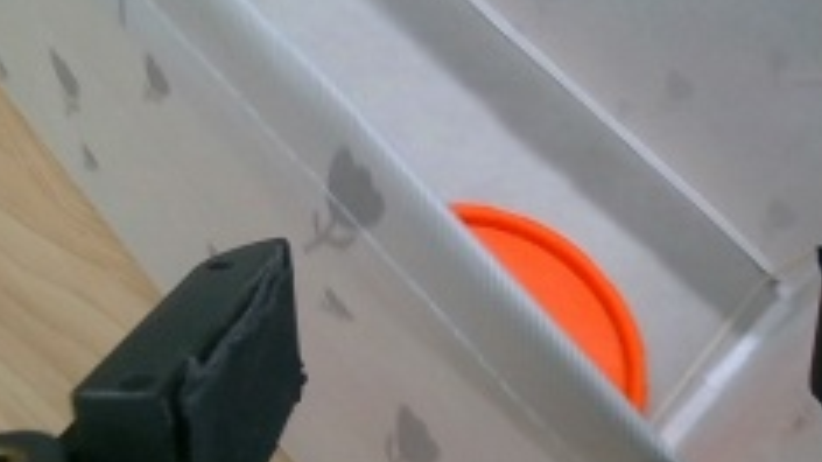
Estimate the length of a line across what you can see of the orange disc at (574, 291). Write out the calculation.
Physical size ≈ 10.8 cm
Edge pixels: (494, 207), (643, 365)
Size in pixels = √((643 - 494)² + (365 - 207)²) = 217 px
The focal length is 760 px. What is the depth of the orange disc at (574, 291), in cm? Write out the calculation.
Depth = focal length · physical size / size in pixels = 760 · 10.8 / 217 = 37.8 cm
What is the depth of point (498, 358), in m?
0.16
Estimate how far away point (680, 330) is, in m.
0.41
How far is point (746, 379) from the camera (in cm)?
38.3
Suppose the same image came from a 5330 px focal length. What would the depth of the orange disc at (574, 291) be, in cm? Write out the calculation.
Depth = focal length · physical size / size in pixels = 5330 · 10.8 / 217 = 265.3 cm
